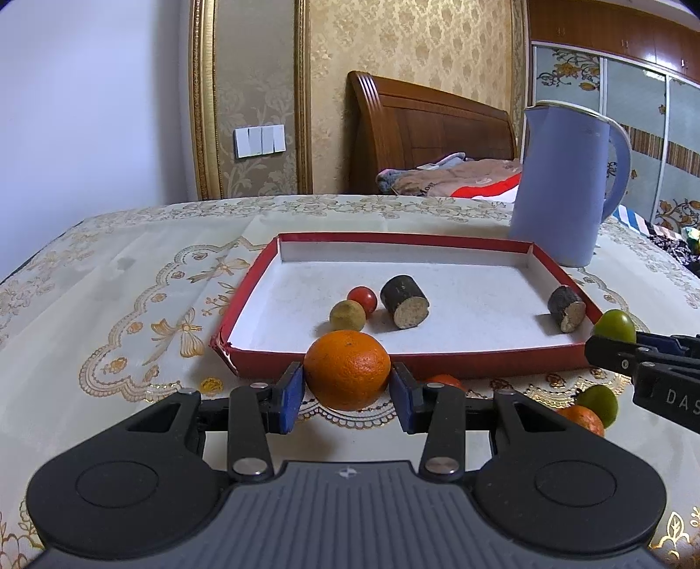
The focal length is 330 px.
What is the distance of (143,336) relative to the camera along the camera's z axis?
0.850 ft

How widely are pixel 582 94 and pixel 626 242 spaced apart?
3259 millimetres

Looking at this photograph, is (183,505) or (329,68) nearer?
(183,505)

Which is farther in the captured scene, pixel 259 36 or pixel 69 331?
pixel 259 36

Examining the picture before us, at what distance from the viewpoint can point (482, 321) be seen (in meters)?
0.28

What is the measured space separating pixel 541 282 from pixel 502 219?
25.7 cm

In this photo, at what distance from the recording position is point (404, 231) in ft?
1.57

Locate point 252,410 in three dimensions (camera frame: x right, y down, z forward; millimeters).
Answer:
(-26, 33, 84)

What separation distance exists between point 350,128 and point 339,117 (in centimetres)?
7.1

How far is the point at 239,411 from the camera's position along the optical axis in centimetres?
8.3

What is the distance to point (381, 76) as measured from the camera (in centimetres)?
115.9

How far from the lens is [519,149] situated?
8.564 ft

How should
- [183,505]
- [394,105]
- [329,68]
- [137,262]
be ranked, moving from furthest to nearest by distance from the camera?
1. [394,105]
2. [329,68]
3. [137,262]
4. [183,505]

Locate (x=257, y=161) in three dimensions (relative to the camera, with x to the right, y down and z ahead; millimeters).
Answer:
(-278, -403, 940)

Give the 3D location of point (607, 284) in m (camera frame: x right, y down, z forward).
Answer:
(0.365, -0.009, 0.351)

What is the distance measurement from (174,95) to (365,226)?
754 millimetres

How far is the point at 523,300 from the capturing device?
313 millimetres

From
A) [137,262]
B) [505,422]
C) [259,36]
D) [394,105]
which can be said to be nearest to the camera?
[505,422]

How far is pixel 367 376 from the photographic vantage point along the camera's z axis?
138 mm

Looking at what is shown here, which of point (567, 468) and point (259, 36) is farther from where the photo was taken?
point (259, 36)

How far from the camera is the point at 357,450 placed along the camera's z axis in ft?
0.59

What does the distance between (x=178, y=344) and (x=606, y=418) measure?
1.086 feet

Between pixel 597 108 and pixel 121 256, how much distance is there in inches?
155.16
